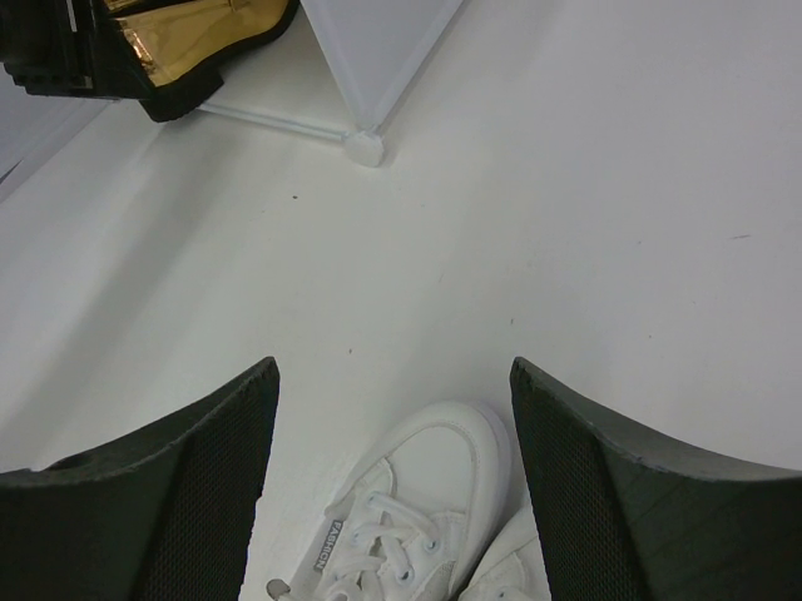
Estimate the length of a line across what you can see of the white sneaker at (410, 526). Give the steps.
Real span: about 8.1 cm
Edges: (347, 479), (470, 570)
Apparent span = sqrt((470 - 347)^2 + (570 - 479)^2) = 153 px
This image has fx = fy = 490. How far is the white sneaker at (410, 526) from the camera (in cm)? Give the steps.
Depth = focal length * real span / apparent span = 490 * 8.1 / 153 = 25.9 cm
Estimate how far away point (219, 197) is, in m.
0.482
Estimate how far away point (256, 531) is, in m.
0.324
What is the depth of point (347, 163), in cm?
45.7
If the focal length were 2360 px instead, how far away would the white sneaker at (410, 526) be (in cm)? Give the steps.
Depth = focal length * real span / apparent span = 2360 * 8.1 / 153 = 124.9 cm
